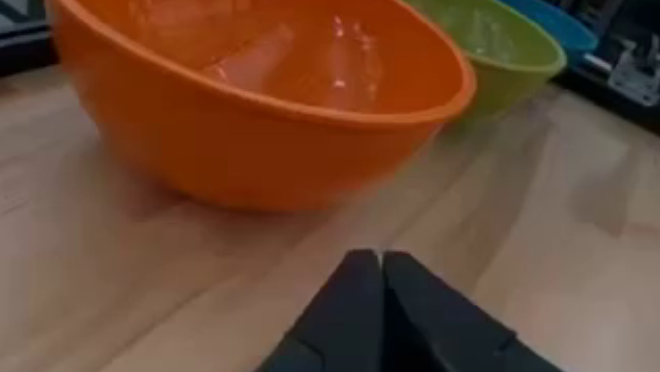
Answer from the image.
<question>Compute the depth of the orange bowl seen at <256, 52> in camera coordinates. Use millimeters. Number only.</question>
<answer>407</answer>
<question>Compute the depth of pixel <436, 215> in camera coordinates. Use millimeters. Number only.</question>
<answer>410</answer>
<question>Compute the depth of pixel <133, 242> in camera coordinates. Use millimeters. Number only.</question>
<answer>303</answer>
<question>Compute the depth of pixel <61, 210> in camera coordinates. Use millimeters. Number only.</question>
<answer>303</answer>
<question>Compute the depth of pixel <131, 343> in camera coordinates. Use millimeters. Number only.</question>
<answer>257</answer>
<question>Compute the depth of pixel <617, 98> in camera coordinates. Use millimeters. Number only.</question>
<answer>707</answer>
